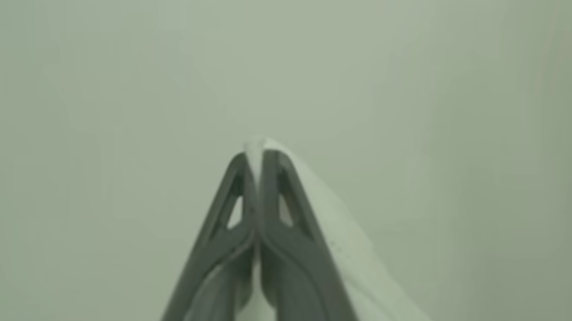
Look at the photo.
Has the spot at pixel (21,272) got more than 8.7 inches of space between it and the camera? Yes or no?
yes
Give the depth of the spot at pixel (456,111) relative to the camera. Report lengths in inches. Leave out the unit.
24.9
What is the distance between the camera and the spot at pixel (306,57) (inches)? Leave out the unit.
20.4
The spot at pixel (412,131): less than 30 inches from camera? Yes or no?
yes
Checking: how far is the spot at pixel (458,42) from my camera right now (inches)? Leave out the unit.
25.4
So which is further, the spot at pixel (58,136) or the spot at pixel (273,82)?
spot at pixel (273,82)
